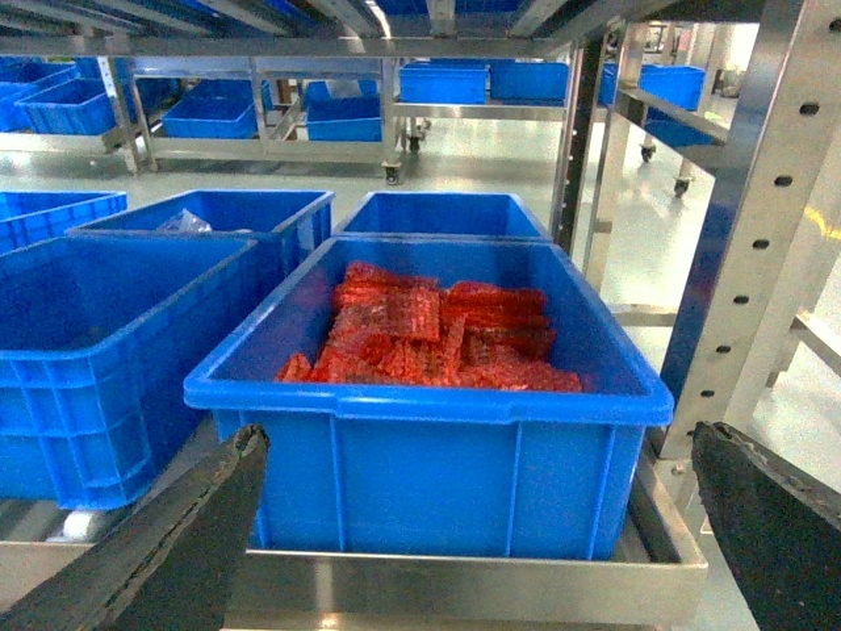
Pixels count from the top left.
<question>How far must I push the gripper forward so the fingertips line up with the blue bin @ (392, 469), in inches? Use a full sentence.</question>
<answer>In the pointing direction, the distance still to close between the jaws and the blue bin @ (392, 469) is 8.1 in.</answer>
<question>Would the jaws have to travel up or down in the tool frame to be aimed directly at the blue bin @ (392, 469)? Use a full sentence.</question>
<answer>In gripper coordinates, the vertical direction toward the blue bin @ (392, 469) is down.</answer>
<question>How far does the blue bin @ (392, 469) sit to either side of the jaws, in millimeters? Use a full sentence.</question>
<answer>The side offset from the fingertips to the blue bin @ (392, 469) works out to 40 mm left.</answer>
